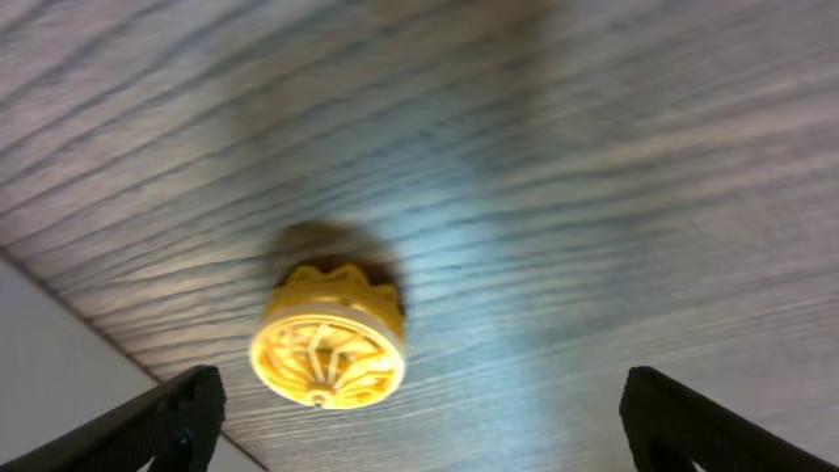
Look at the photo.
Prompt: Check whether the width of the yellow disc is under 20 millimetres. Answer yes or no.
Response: No.

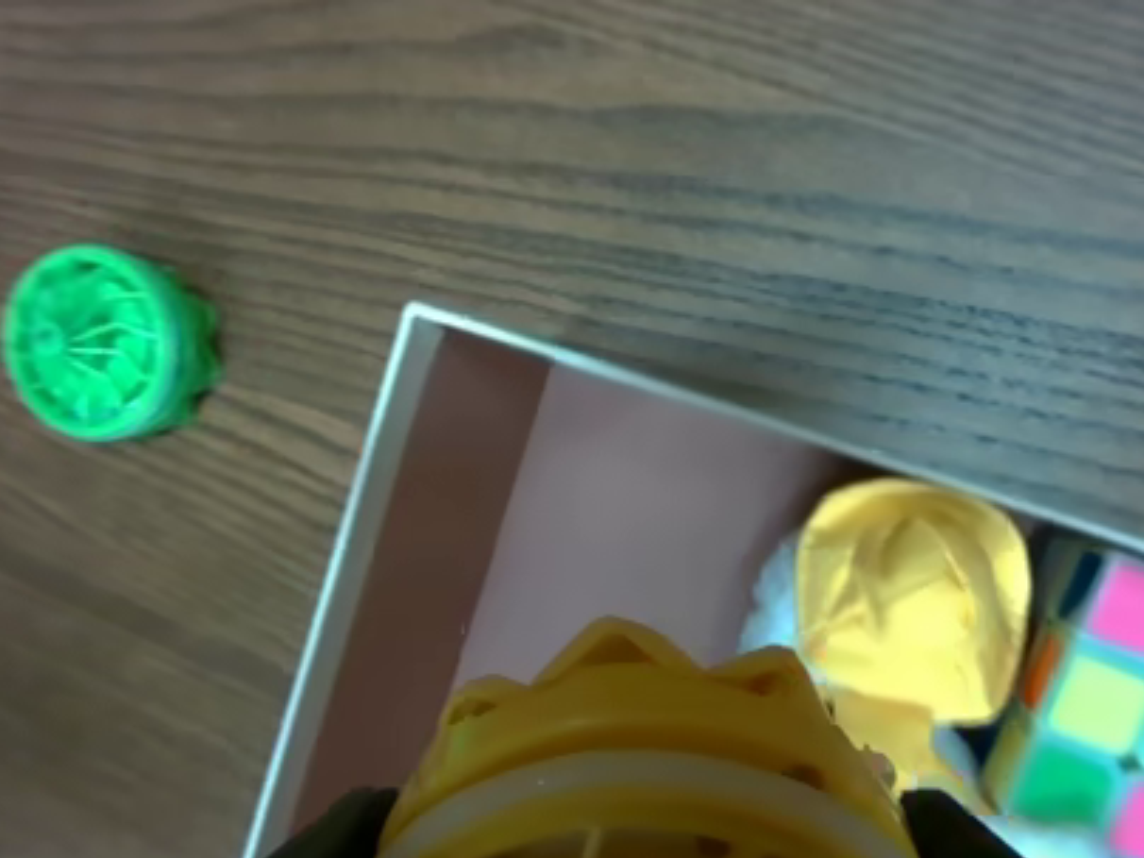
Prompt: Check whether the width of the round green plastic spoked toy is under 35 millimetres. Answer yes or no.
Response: No.

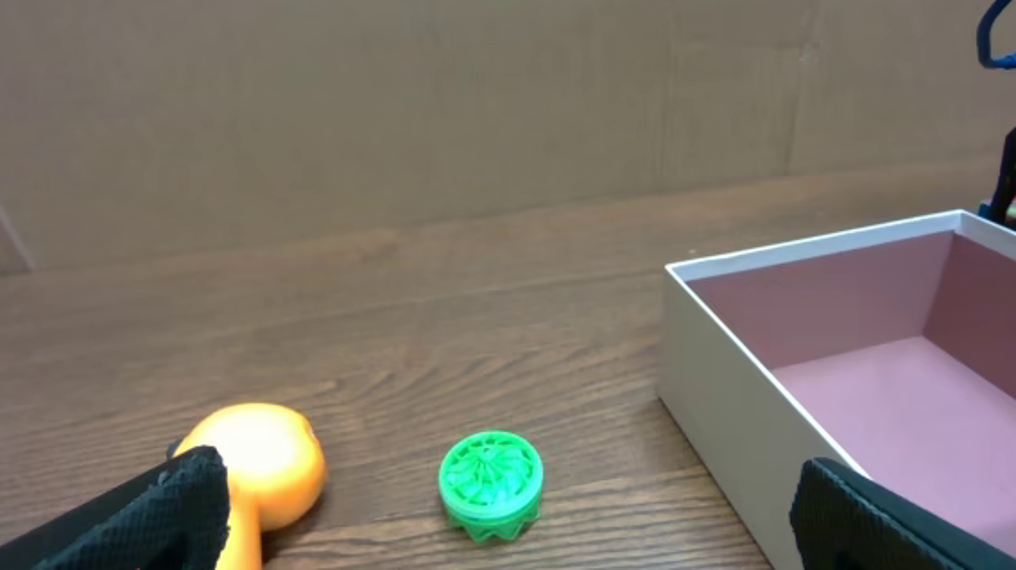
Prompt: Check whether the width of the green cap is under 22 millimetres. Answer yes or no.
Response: No.

